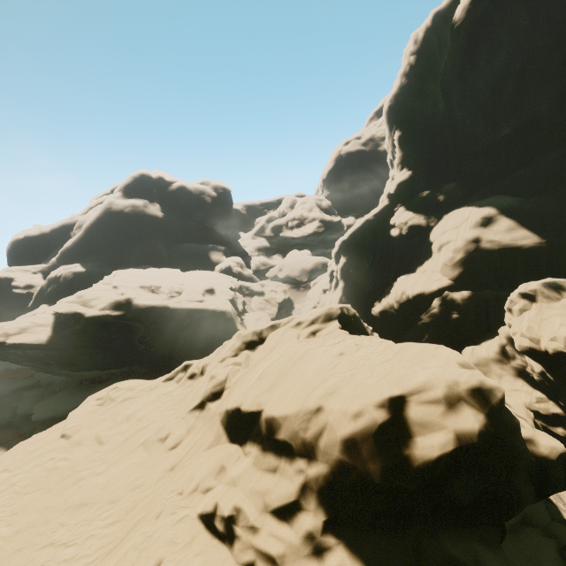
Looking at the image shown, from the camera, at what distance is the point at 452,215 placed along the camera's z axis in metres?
31.5

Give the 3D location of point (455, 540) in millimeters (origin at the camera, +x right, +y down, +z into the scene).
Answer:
(3948, 5918, 6496)

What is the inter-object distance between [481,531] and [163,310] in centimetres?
4067

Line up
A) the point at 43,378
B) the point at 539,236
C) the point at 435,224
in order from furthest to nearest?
the point at 43,378
the point at 435,224
the point at 539,236

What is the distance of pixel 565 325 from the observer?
16.5m

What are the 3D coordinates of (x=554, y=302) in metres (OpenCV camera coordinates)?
(17.24, 1.21, 17.94)

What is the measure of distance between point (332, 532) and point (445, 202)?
120 ft

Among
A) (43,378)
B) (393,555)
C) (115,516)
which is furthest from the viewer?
(43,378)

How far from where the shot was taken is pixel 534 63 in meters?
28.9

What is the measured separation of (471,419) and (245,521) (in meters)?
6.85

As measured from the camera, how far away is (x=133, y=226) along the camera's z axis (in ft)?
228

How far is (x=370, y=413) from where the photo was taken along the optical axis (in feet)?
24.6

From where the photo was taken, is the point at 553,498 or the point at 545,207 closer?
the point at 553,498

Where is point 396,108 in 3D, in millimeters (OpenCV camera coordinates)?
(15184, -23337, 37812)

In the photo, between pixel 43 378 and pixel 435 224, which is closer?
pixel 435 224

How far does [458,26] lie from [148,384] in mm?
44415

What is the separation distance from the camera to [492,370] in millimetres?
22812

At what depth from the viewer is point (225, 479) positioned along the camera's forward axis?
938 cm

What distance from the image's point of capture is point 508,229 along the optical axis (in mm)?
26328

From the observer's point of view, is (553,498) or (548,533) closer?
(548,533)

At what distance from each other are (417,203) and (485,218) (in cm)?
913

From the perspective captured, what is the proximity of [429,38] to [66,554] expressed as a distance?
5070 centimetres

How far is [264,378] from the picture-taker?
1142cm
